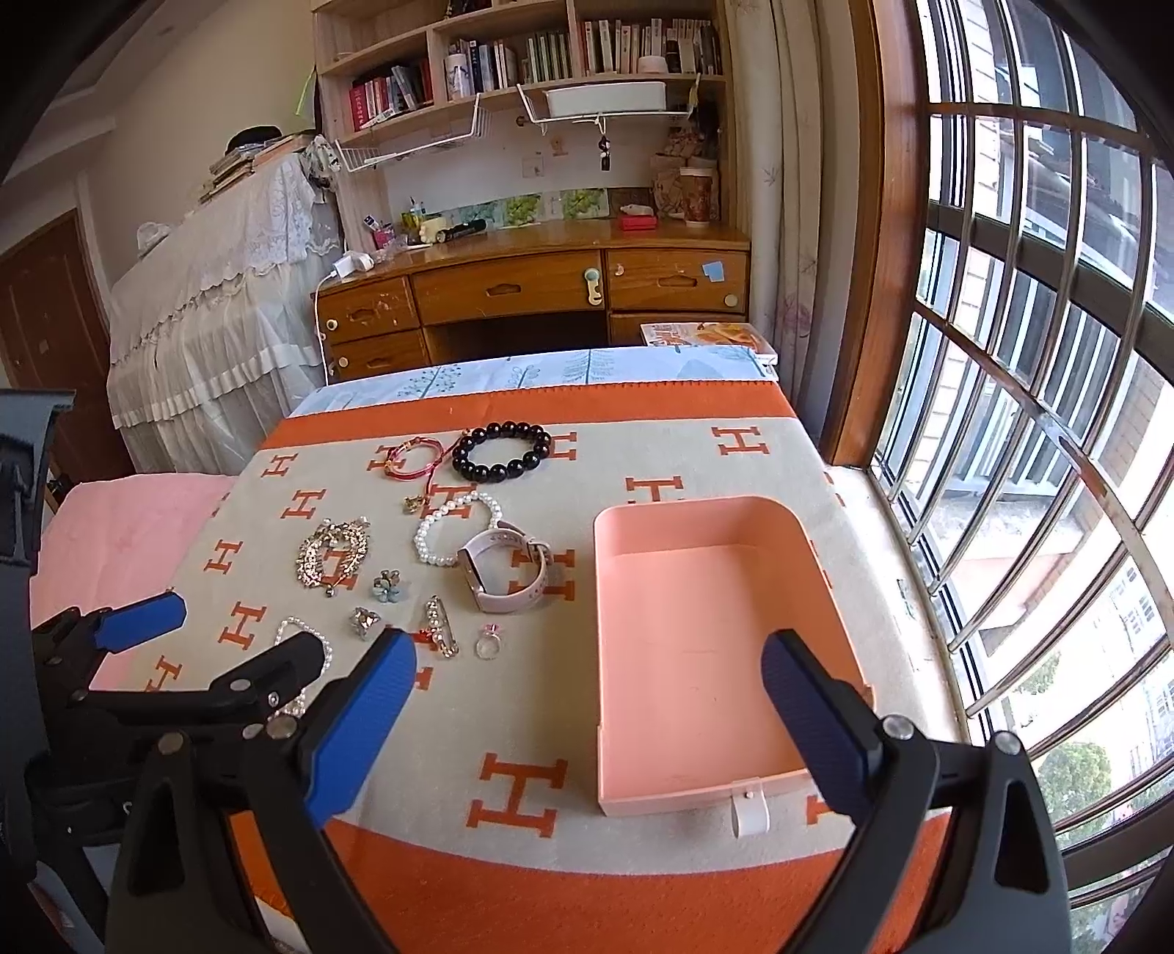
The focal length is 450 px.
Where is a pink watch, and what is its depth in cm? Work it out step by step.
Pixel: (503, 534)
Edge pixels: (468, 585), (549, 548)
Apparent size = √((549 - 468)² + (585 - 548)²) = 89 px
Real size ≈ 6.0 cm
Depth = focal length · real size / apparent size = 450 · 6.0 / 89 = 30.3 cm
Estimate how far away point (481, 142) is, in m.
1.118
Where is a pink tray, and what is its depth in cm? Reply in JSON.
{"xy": [695, 581], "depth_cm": 28.9}
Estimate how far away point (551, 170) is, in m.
1.192
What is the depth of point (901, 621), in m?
0.601
